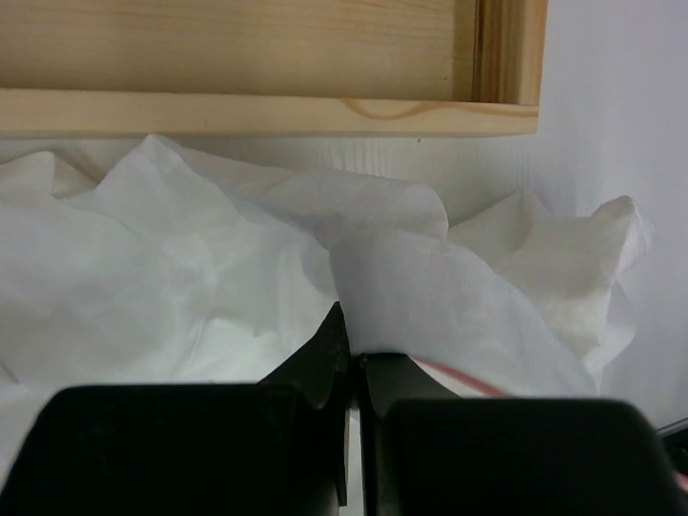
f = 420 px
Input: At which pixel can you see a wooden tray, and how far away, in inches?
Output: 269,111, 7.9 inches
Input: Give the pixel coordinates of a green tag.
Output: No green tag in view, so I can't say.
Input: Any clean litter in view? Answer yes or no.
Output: no
